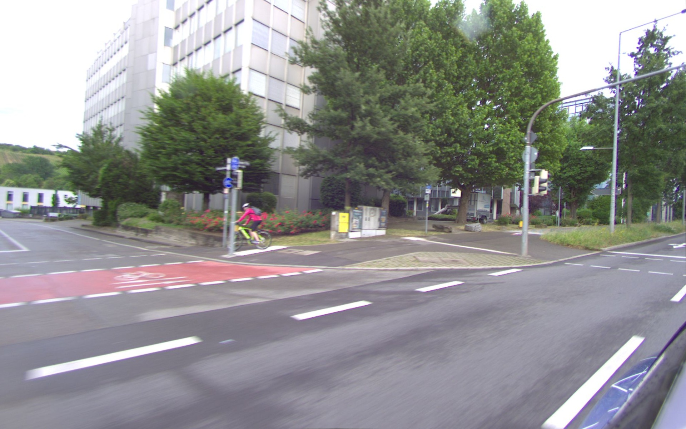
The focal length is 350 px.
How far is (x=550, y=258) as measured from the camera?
12.2 meters

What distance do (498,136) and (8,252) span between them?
81.0ft

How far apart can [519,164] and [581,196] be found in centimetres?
2649

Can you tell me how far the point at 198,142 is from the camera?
17.2 metres

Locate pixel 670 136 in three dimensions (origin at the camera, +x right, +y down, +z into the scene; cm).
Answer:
(2247, -484, 2400)

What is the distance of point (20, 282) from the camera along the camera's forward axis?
760 centimetres

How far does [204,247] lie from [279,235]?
11.1 feet

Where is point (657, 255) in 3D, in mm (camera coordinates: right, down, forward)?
(12350, 1655, 13709)

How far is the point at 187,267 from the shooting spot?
10.0 meters

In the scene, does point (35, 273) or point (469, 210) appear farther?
point (469, 210)

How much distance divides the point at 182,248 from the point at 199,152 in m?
4.98

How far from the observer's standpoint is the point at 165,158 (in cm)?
1803

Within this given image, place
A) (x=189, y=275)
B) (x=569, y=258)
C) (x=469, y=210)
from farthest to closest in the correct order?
1. (x=469, y=210)
2. (x=569, y=258)
3. (x=189, y=275)

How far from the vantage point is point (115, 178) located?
26.9m

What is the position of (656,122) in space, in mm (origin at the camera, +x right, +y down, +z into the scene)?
(20677, -5512, 23024)

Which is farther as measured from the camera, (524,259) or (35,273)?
(524,259)

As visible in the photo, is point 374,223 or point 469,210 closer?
point 374,223

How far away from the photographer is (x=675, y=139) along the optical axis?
84.2ft

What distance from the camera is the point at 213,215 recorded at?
18.3 m

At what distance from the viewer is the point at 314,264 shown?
1038 centimetres

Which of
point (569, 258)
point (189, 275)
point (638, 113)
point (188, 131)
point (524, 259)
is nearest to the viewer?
point (189, 275)

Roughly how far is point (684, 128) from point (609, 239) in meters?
11.5

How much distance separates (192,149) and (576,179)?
40715mm
